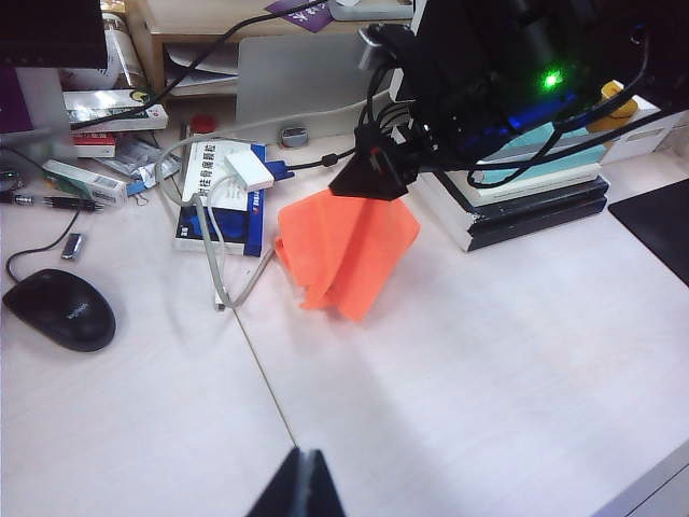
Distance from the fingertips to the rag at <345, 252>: 44.0cm.
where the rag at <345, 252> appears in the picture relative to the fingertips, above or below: Above.
